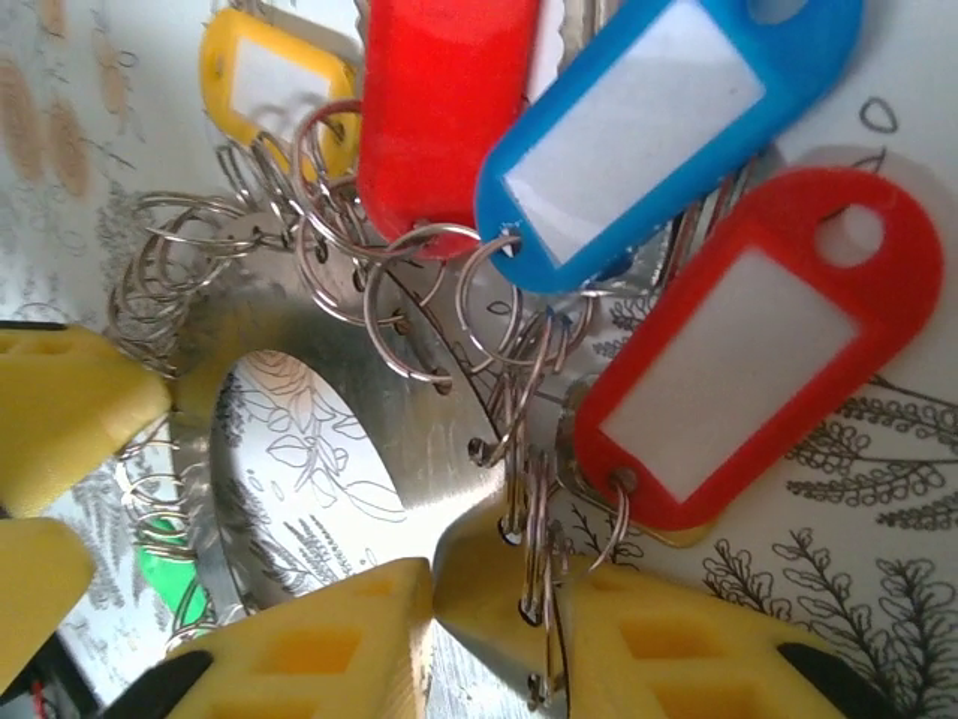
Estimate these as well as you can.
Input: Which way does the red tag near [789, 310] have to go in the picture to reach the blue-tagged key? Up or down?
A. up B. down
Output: A. up
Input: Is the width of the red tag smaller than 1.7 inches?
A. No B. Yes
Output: B. Yes
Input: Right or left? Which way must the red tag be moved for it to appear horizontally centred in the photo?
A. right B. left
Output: B. left
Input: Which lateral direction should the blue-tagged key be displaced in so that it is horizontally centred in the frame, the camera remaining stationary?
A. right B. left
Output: B. left
